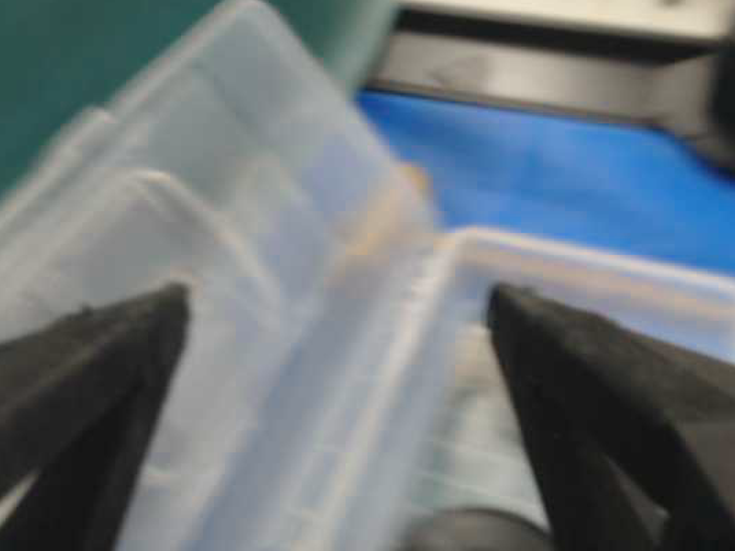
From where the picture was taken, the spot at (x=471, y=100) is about 71.2 centimetres away.
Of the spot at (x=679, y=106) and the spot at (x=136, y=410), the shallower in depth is the spot at (x=136, y=410).
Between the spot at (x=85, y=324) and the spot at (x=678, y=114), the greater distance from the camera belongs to the spot at (x=678, y=114).
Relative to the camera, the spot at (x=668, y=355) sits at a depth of 11.8 centimetres.
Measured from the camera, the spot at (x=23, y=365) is 11.2 centimetres away.
